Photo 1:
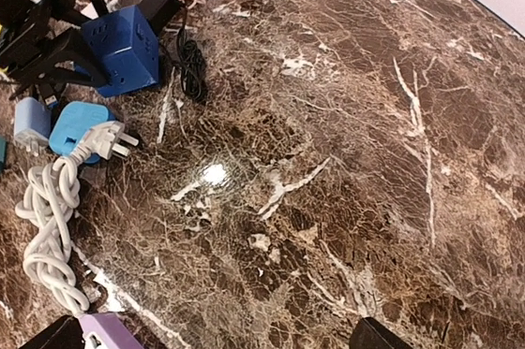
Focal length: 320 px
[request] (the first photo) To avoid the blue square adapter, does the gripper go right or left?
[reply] right
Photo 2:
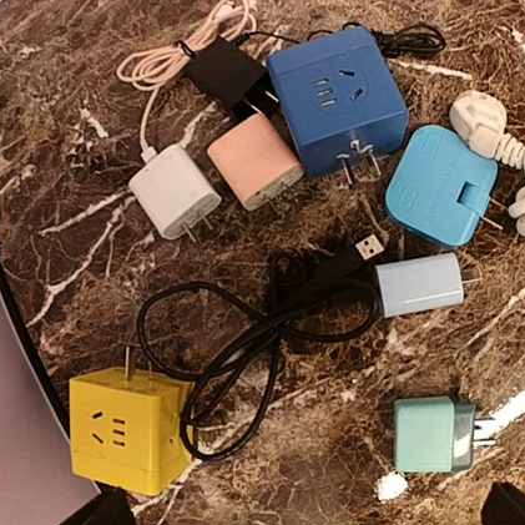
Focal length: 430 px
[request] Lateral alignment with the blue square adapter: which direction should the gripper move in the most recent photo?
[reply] right
